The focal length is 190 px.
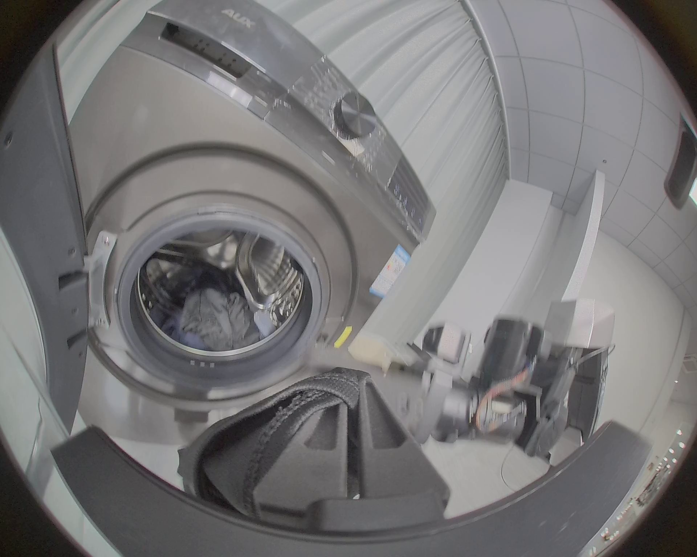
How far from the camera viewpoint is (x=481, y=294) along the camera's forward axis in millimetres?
2013

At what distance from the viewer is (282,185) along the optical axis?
0.21 metres

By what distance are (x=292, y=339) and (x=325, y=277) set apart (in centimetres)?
15.3

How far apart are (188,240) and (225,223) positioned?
12.60 inches

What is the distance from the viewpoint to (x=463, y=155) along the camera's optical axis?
123.9cm

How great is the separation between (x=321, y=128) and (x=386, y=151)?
0.12 metres

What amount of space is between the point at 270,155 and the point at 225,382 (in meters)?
0.39

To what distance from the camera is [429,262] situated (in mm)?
1674

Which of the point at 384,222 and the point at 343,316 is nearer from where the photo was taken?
the point at 384,222

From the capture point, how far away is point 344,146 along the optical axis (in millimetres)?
212

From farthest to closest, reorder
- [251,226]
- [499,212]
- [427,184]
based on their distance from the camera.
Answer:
[499,212]
[427,184]
[251,226]

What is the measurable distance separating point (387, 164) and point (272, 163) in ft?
0.57

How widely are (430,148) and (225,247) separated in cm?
131.7

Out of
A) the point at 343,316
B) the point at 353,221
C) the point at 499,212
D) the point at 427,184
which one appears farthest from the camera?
the point at 499,212

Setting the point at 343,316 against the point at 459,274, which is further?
the point at 459,274

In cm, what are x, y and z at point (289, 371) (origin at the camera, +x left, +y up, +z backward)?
(12.7, -20.4, -37.7)

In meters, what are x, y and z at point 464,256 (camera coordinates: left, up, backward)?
(-1.481, 0.289, -2.145)

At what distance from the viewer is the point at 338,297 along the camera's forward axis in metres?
0.36

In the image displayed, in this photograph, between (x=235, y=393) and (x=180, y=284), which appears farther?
(x=180, y=284)

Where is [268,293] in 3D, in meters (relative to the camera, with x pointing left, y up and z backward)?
(0.263, -0.047, -0.598)

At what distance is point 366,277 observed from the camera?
0.37 metres

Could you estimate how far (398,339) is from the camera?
2151 mm

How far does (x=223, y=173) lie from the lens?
0.17 meters
